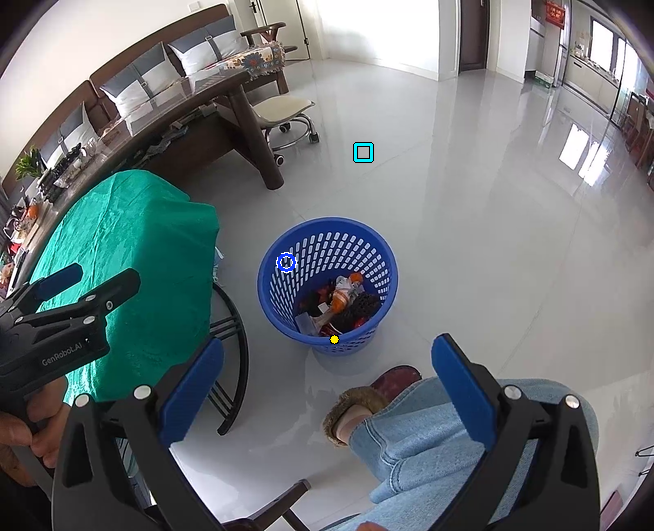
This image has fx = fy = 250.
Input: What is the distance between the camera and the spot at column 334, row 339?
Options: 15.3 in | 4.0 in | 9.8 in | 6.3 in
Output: 15.3 in
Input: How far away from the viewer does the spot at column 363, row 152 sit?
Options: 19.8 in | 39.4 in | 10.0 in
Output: 39.4 in
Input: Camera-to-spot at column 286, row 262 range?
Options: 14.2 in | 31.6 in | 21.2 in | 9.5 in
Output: 21.2 in
